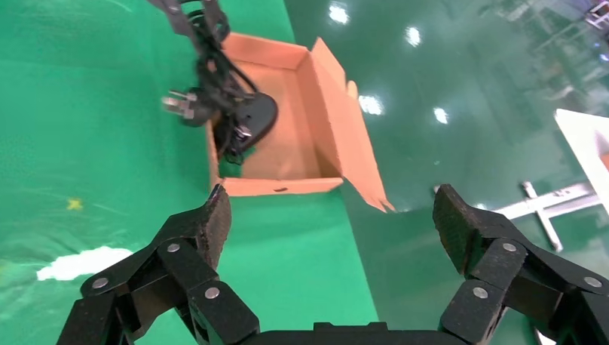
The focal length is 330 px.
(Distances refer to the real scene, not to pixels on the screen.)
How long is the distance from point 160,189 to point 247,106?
0.550 feet

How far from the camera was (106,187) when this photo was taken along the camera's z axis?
0.384m

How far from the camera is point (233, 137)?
0.451 metres

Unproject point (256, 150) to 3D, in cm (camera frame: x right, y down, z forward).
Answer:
(-7.2, -3.3, 49.9)

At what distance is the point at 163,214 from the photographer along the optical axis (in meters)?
0.401

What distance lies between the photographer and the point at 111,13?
0.481 m

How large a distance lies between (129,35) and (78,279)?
1.120 feet

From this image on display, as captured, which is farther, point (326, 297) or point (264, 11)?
point (264, 11)

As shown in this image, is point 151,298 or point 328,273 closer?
point 151,298

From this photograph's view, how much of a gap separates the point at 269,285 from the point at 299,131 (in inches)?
9.86

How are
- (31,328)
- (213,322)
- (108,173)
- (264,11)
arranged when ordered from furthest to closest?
(264,11) > (108,173) > (31,328) > (213,322)

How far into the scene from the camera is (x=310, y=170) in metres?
0.530

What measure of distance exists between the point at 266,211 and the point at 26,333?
0.276m

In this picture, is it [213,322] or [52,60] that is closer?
[213,322]

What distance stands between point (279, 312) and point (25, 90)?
0.403 m

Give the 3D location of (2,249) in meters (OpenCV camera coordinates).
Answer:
(-0.292, 0.074, 0.320)

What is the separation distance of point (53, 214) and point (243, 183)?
20.3 cm

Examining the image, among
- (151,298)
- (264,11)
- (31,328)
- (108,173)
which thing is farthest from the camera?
(264,11)

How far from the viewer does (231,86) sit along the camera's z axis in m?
0.410

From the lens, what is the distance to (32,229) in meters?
0.337

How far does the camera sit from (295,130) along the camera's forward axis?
54.9 centimetres

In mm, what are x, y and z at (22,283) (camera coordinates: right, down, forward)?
(-270, 106, 316)

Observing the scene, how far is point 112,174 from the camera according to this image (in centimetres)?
39.2
